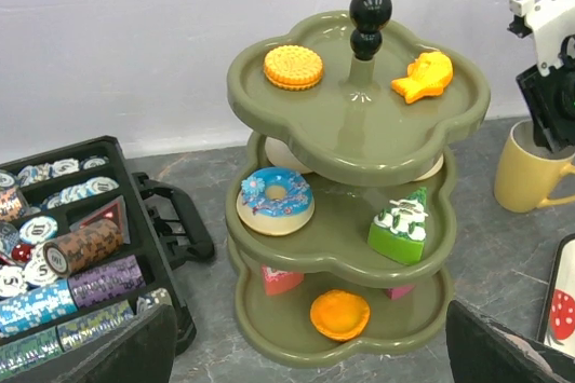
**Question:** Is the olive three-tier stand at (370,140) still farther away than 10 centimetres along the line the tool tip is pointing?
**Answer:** yes

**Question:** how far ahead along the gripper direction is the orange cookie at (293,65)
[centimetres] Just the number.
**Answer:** 27.0

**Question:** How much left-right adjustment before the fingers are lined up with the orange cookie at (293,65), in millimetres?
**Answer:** left 14

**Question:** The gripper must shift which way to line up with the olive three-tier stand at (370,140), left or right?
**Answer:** right

